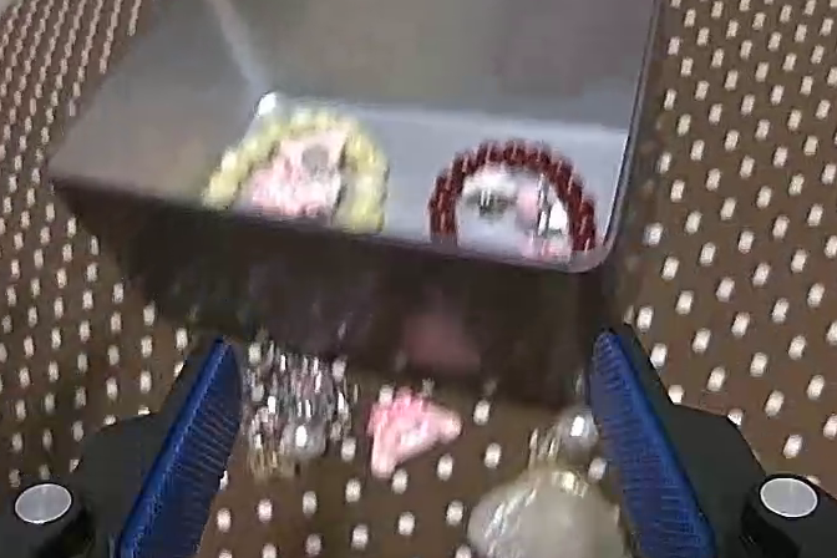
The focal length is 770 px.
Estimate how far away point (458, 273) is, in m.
0.147
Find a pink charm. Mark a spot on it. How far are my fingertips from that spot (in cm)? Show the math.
Where the fingertips would meet: pixel (414, 379), depth ≈ 12.9 cm
Pink charm: pixel (405, 420), depth ≈ 18.5 cm
Ahead = object depth − fingertip depth = 18.5 − 12.9 = 5.6 cm
Right of the fingertips ≈ -0.2 cm
Down from the fingertips ≈ 2.7 cm
Distance = √(ahead² + right² + down²) = √(5.6² + (-0.2)² + 2.7²) = 6.2 cm
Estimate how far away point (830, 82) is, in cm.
23.3
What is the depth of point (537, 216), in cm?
21.8
